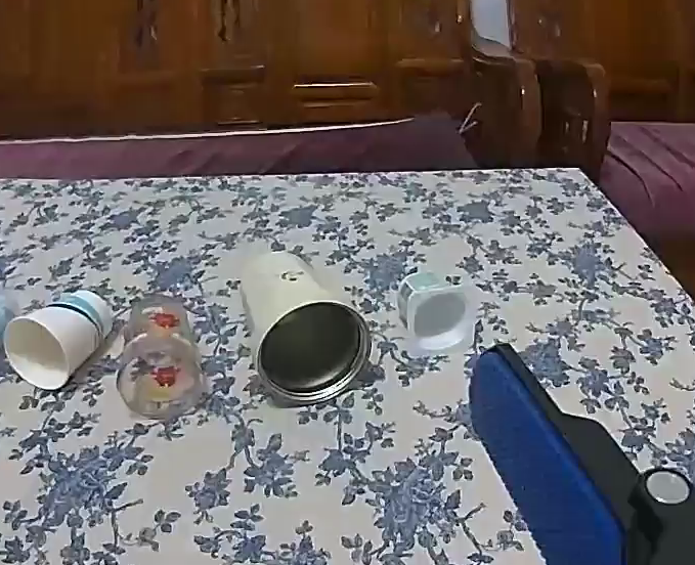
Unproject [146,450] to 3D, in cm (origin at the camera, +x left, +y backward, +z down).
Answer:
(14.4, -44.7, 13.0)

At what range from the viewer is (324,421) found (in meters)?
0.48

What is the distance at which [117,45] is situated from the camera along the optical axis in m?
1.47

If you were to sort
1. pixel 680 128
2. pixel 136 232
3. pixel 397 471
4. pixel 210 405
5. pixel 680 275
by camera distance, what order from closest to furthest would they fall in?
pixel 397 471 → pixel 210 405 → pixel 136 232 → pixel 680 275 → pixel 680 128

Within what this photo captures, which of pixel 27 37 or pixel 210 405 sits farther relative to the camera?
pixel 27 37

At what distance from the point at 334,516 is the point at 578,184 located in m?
0.65

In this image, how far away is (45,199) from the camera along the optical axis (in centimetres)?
85.9

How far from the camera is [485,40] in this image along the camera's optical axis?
1.39m

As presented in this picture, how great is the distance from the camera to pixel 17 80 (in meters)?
1.50

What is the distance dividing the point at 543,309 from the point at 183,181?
56.3cm

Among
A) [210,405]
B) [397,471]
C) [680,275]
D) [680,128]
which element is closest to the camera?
[397,471]

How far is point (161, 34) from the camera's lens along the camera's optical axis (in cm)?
146.2

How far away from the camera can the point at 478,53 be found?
3.982 ft

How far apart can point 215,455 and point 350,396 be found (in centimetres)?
11.8

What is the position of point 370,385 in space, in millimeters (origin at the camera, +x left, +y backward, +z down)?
(-20, -518, 85)

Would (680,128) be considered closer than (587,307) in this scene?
No

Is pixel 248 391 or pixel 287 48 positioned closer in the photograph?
pixel 248 391

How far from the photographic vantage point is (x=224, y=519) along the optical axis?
1.298 feet

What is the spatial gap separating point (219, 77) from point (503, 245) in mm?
1029

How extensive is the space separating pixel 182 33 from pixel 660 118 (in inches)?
50.48

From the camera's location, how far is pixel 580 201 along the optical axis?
32.37 inches

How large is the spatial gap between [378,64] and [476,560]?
131.5 cm

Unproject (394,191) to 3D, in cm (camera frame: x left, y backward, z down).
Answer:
(-6.6, -86.6, -12.3)
